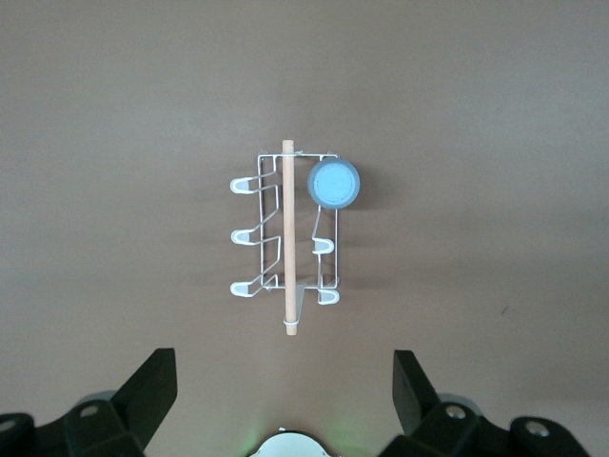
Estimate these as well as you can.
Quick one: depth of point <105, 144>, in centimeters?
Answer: 62.8 cm
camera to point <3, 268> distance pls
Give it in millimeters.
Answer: 682 mm
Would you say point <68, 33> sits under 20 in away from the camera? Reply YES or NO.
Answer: NO
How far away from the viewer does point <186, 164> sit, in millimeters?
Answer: 628 mm
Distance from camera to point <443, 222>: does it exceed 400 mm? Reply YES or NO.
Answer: YES
